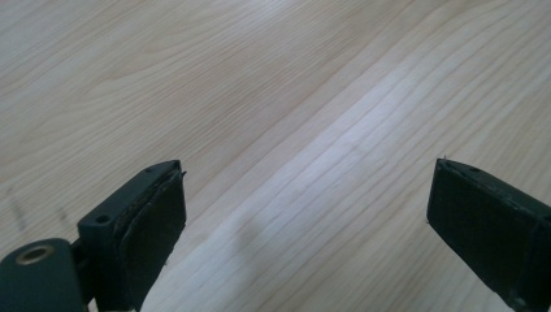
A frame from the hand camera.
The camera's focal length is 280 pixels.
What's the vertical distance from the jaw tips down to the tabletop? around 33 mm
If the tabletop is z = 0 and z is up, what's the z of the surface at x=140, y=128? around 0 mm
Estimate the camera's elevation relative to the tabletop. around 142 mm
